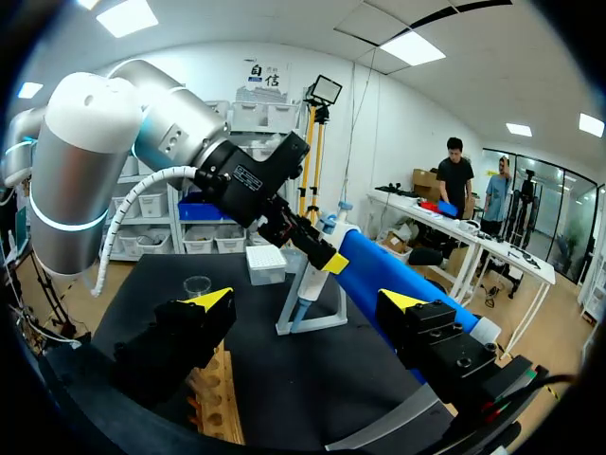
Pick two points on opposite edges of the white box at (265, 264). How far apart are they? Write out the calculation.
Real span ≈ 10.7 cm
Edges: (248, 266), (286, 262)
Span in the image = sqrt((286 - 248)^2 + (266 - 262)^2) = 38 px
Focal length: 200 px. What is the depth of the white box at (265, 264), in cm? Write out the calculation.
Distance = focal length * real span / span in the image = 200 * 10.7 / 38 = 56.3 cm
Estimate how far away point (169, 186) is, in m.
1.48
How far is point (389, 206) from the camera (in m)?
2.10
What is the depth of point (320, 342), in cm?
36.6
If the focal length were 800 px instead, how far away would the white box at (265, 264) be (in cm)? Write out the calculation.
Distance = focal length * real span / span in the image = 800 * 10.7 / 38 = 225.3 cm
